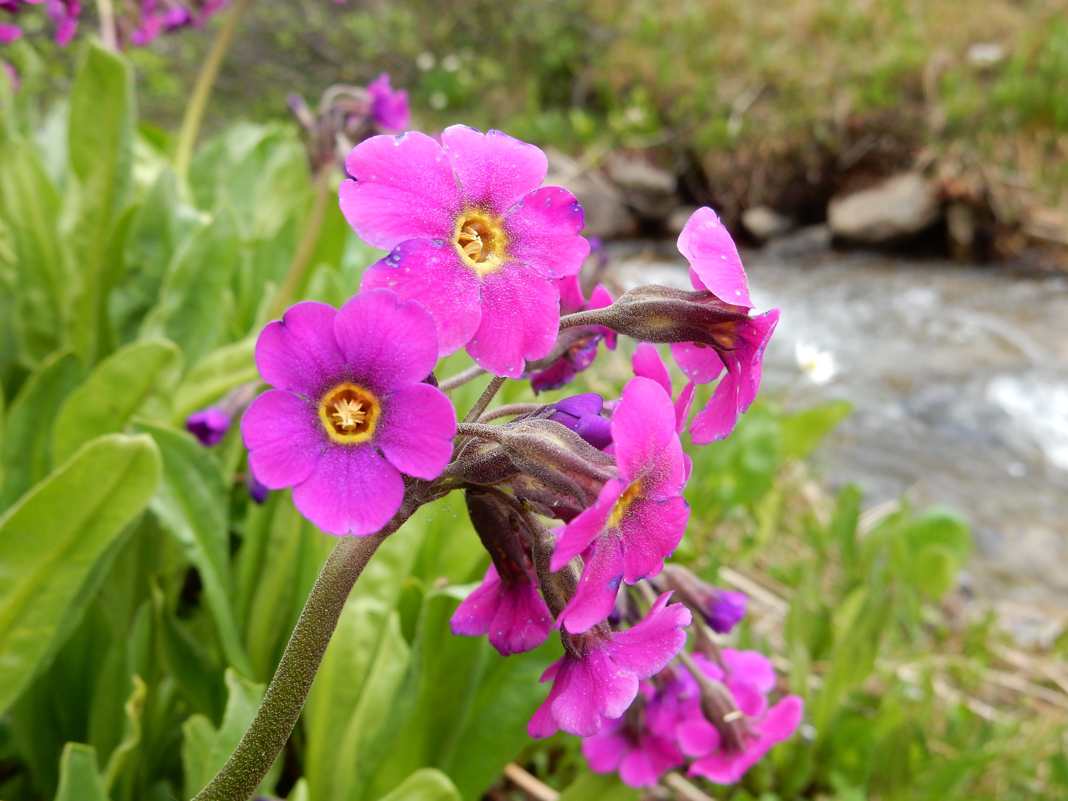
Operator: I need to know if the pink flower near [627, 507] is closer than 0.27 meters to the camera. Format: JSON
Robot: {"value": true}
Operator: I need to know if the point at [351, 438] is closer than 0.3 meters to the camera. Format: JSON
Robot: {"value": true}
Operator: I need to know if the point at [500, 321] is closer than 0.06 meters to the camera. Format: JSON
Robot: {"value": false}
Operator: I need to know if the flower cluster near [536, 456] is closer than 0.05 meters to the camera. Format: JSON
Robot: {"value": false}
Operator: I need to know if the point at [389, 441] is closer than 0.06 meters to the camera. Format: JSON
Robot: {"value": false}
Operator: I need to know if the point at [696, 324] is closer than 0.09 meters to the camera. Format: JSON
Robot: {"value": false}
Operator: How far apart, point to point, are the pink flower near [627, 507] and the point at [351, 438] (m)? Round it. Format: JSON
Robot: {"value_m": 0.03}
